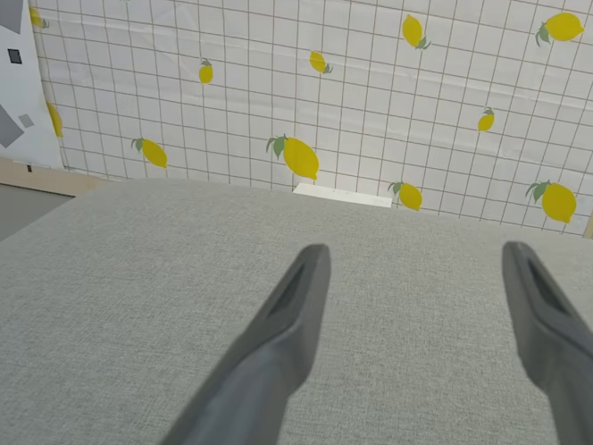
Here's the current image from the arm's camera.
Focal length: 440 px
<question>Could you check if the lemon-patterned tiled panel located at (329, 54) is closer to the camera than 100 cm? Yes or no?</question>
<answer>Yes.</answer>
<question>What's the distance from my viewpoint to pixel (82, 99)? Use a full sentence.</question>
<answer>The camera sees pixel (82, 99) at a depth of 107.9 cm.</answer>
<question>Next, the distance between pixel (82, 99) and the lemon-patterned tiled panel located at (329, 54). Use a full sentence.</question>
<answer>Pixel (82, 99) and the lemon-patterned tiled panel located at (329, 54) are 57.2 cm apart.</answer>
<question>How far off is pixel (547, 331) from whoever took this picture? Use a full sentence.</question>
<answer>The estimated depth of pixel (547, 331) from the camera is 7.0 cm.</answer>
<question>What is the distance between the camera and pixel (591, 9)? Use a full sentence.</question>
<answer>From the viewpoint of this photo, pixel (591, 9) is 68.8 cm away.</answer>
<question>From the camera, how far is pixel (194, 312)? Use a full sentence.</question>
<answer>The distance between the lens and pixel (194, 312) is 31.0 cm.</answer>
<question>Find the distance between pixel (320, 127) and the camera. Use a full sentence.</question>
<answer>Measured from the camera, pixel (320, 127) is 94.5 cm away.</answer>
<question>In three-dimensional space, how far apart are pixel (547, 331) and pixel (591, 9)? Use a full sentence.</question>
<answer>The straight-line distance between pixel (547, 331) and pixel (591, 9) is 88.9 cm.</answer>
